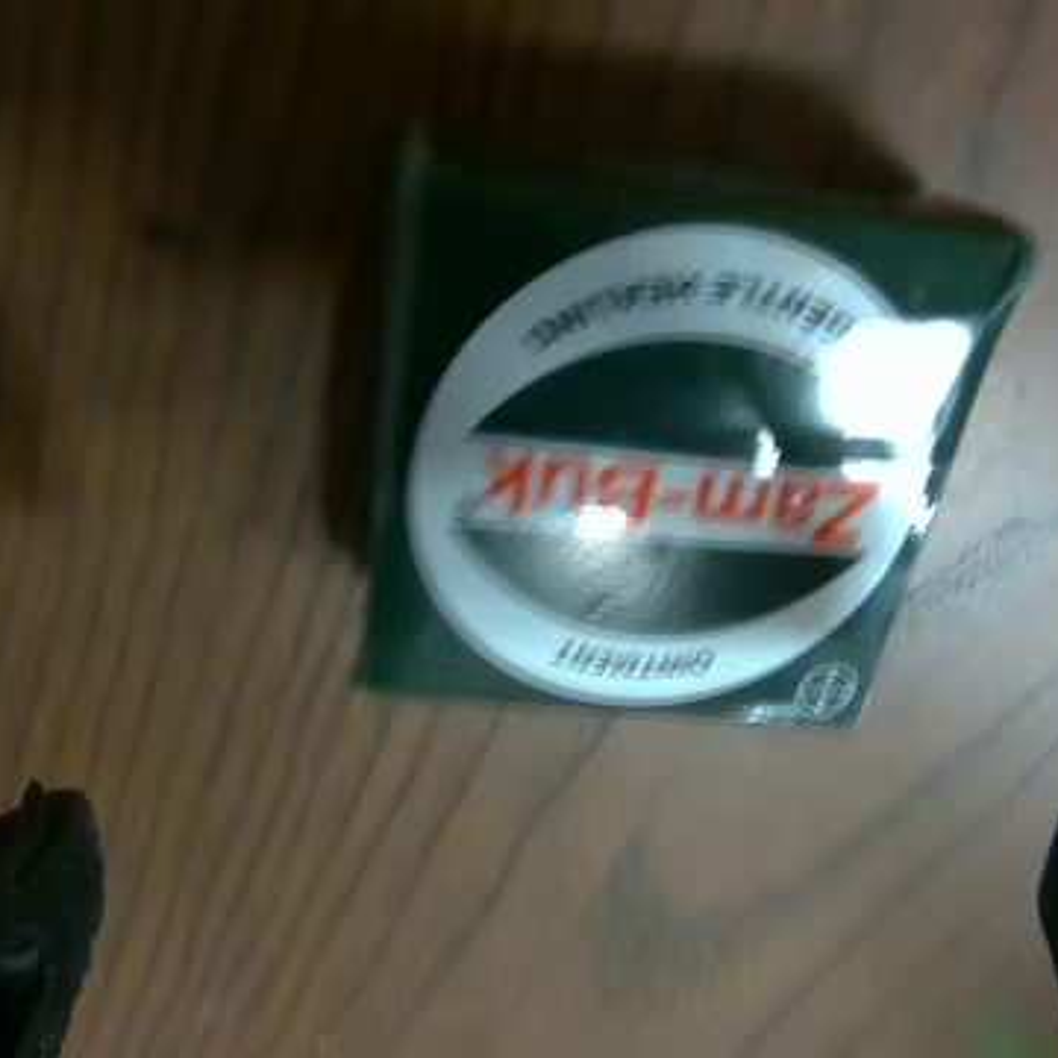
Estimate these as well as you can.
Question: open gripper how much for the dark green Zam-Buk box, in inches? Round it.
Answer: 2 inches

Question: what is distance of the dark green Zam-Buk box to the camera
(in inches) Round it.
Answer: 4 inches

